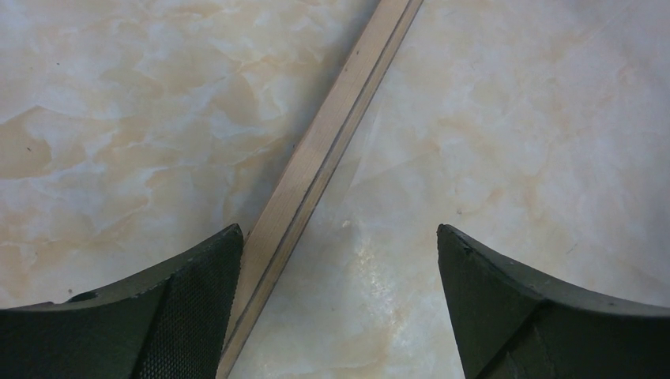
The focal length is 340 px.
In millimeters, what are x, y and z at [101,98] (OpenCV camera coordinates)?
(-111, -42, 156)

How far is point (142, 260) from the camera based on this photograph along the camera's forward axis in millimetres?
155

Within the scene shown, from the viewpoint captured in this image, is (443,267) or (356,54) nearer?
(443,267)

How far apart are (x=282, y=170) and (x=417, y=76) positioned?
0.347 feet

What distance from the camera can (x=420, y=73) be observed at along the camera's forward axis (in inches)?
8.48

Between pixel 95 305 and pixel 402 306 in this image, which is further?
pixel 402 306

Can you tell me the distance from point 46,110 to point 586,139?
0.338 metres

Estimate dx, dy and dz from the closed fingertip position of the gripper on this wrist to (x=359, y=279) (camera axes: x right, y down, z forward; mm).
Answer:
(11, 30, 40)

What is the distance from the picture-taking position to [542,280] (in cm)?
8.7

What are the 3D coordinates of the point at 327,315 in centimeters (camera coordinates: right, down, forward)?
(-0.7, 6.7, 18.1)

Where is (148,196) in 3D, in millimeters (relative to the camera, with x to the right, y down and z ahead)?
(-90, 3, 159)

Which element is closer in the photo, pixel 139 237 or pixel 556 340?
pixel 556 340

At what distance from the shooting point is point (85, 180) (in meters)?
0.151

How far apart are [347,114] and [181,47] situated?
0.091 metres

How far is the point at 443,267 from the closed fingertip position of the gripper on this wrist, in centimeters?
4.5

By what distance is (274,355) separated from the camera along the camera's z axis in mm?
170

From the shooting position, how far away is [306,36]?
0.192 meters

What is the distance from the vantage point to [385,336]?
190 millimetres

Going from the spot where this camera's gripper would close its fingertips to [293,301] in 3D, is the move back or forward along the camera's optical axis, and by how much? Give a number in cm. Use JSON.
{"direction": "forward", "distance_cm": 2.7}

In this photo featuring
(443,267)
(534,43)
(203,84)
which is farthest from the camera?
(534,43)

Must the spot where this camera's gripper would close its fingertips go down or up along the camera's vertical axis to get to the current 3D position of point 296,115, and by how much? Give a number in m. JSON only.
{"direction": "up", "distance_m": 0.060}

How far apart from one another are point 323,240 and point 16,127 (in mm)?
146

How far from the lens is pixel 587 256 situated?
249mm

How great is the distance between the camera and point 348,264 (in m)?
0.187

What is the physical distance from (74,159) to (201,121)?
0.186ft

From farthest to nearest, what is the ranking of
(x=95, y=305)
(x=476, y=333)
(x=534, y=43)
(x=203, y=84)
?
(x=534, y=43), (x=203, y=84), (x=476, y=333), (x=95, y=305)

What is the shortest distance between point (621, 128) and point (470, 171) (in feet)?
0.524
